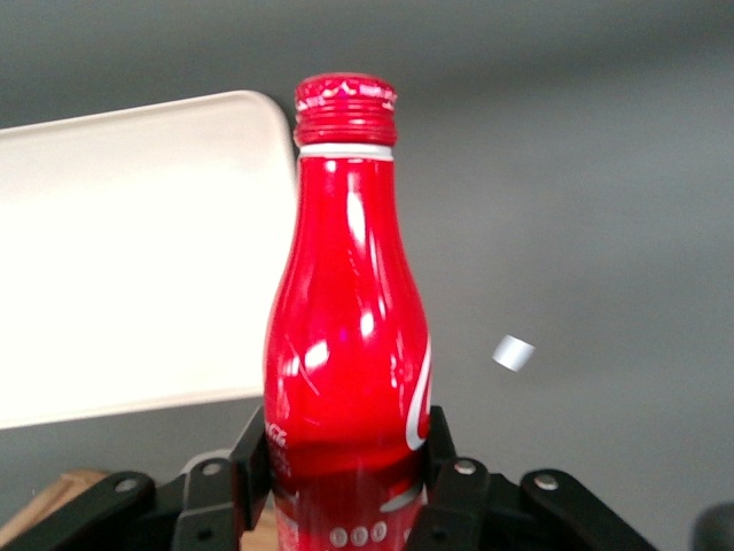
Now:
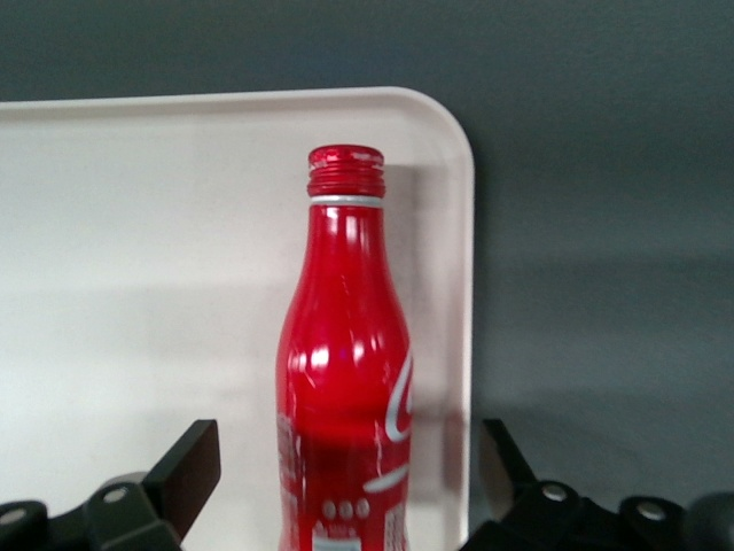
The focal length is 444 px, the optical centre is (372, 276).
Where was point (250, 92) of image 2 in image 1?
[157, 98]
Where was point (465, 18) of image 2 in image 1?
[263, 43]
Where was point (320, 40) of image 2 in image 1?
[189, 64]
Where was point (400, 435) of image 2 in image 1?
moved
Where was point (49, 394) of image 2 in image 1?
[82, 280]
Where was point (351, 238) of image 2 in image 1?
moved
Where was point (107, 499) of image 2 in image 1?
on the gripper
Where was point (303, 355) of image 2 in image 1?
moved
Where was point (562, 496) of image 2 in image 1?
on the gripper
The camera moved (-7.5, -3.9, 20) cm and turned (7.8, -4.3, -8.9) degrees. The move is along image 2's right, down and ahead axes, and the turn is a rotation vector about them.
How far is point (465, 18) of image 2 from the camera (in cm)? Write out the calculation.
Same point in image 1: (263, 43)
Lens distortion: small
Without the rotation = (263, 43) rotated by (-7.8, 4.3, 8.9) degrees = (333, 107)
Parallax in x = 333 - 465 = -132 px
Pixels from centre = 333 - 372 = -39 px
Depth = (focal length × move right - pixels from centre × move ahead) / parallax = (444 × (-7.5) - (-39) × 20) / (-132) = (-3330 - (-780)) / (-132) = -2550 / (-132) = 19.3 cm
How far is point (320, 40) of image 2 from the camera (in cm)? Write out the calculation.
Same point in image 1: (189, 64)
Lens distortion: small
Without the rotation = (189, 64) rotated by (-7.8, 4.3, 8.9) degrees = (263, 117)
Parallax in y = 117 - 40 = 77 px
Pixels from centre = 117 - 276 = -159 px
Depth = (focal length × move down - pixels from centre × move ahead) / parallax = (444 × (-3.9) - (-159) × 20) / 77 = (-1731.6 - (-3180)) / 77 = 1448.4 / 77 = 18.8 cm
